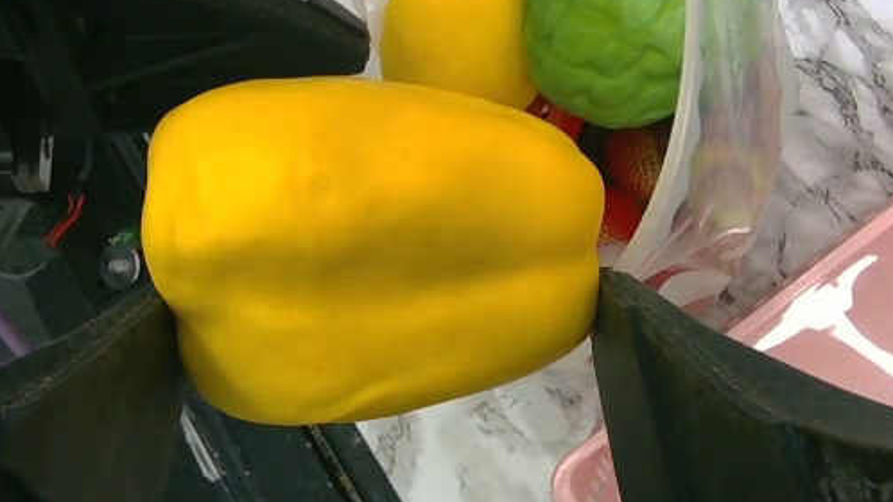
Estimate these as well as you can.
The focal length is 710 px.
What's the yellow pepper near (368,248)'s width?
A. 19 mm B. 173 mm C. 82 mm D. 39 mm
C
Tell me the distance from the camera to the lemon near (452,18).
A. 236 mm B. 68 mm C. 156 mm D. 103 mm
A
Give an estimate of the distance between the yellow pepper near (368,248) and the green fruit near (603,6).
A. 70 mm B. 170 mm C. 265 mm D. 109 mm
D
